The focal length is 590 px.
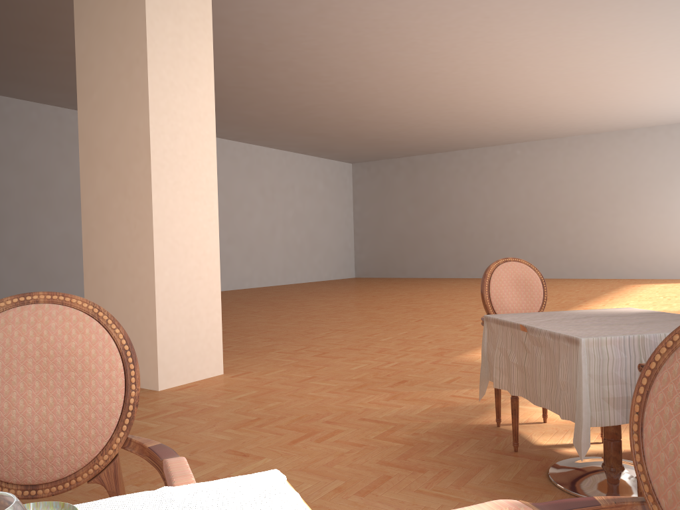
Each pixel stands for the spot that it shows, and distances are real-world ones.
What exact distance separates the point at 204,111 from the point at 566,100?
985 cm

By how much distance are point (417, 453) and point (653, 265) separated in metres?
14.9

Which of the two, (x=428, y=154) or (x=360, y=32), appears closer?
(x=360, y=32)

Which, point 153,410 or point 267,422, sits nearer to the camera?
point 267,422

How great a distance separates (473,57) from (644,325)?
7.98m

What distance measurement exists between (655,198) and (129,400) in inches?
660

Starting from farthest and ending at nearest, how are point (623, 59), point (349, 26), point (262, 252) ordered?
point (262, 252) > point (623, 59) > point (349, 26)

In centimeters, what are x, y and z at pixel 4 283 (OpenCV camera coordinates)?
(-618, 40, 1084)

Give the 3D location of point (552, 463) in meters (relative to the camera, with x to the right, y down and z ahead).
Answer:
(0.97, 0.92, 2.68)

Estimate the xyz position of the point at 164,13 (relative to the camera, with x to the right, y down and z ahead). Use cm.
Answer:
(-131, -186, 440)

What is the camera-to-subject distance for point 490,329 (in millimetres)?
2703

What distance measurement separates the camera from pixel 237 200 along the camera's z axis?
1591 cm

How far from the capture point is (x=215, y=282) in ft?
15.8

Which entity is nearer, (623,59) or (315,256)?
(623,59)

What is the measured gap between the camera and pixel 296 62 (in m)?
9.36

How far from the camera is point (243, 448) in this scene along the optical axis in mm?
3008

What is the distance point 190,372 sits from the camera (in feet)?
15.0

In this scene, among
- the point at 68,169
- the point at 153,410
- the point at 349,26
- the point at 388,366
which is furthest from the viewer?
the point at 68,169

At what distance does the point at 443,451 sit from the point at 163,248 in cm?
256

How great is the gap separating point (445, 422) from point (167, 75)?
3178mm

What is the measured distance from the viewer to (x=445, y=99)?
12.0 m

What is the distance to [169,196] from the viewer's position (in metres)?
4.43

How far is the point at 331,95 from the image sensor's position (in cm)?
1143
